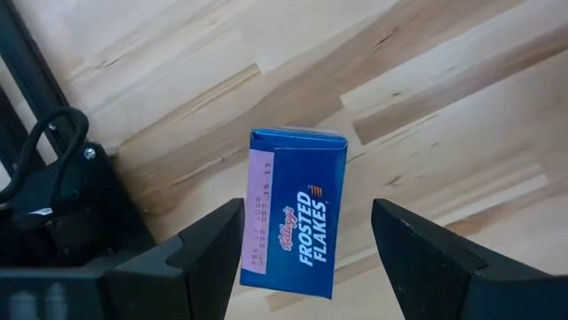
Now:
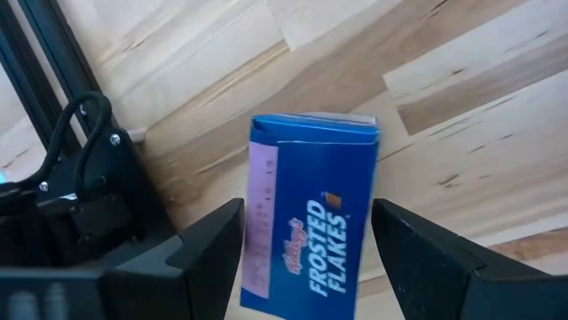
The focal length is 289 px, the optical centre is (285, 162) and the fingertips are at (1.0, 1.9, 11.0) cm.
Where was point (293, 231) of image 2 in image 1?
[286, 216]
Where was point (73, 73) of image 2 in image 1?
[41, 88]
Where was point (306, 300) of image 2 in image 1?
[296, 271]
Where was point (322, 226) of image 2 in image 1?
[308, 211]
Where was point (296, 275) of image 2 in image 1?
[288, 251]
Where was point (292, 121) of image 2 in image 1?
[282, 133]
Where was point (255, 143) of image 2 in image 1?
[255, 150]
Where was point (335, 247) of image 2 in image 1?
[318, 226]
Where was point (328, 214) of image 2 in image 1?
[312, 201]
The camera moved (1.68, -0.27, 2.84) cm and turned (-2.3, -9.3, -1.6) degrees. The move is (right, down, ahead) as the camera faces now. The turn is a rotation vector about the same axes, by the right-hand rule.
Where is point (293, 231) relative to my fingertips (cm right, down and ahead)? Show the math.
Same point in image 1: (286, 216)
Lens distortion: small
With the camera's turn undone = (286, 216) rotated by (2.3, 9.3, 1.6) degrees = (332, 205)
Disparity in x = 332 − 293 = 39 px
Pixels from centre = 332 − 285 = 47 px
Depth = (focal length × move right − pixels from centre × move ahead) ÷ disparity = (289 × 1.68 − 47 × 2.84) ÷ 39 = (485.52 − 133.48) ÷ 39 = 352.04 ÷ 39 = 9.0 cm
Right of the camera = (x − centre x) × depth ÷ focal length = (293 − 285) × 9.0 ÷ 289 = 0.2 cm
Down from the camera = (y − centre y) × depth ÷ focal length = (231 − 162) × 9.0 ÷ 289 = 2.1 cm
Offset = (right, down, depth) − fingertips = (0.2, 2.1, 9.0) − (1.0, 1.9, 11.0) = (-0.8, 0.2, -2.0) cm
Between the fingers? yes
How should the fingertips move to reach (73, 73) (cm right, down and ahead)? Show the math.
Same point in image 1: (41, 88)
Lens distortion: small
With the camera's turn undone = (41, 88) rotated by (2.3, 9.3, 1.6) degrees = (112, 79)
Disparity in x = 112 − 73 = 39 px
Pixels from centre = 112 − 285 = -173 px
Depth = (focal length × move right − pixels from centre × move ahead) ÷ disparity = (289 × 1.68 − (-173) × 2.84) ÷ 39 = (485.52 − (-491.32)) ÷ 39 = 976.84 ÷ 39 = 25.0 cm
Right of the camera ≈ -18.7 cm
Down from the camera ≈ -7.9 cm
Offset = (right, down, depth) − fingertips = (-18.7, -7.9, 25.0) − (1.0, 1.9, 11.0) = (-19.7, -9.8, 14.0) cm
Between the fingers? no
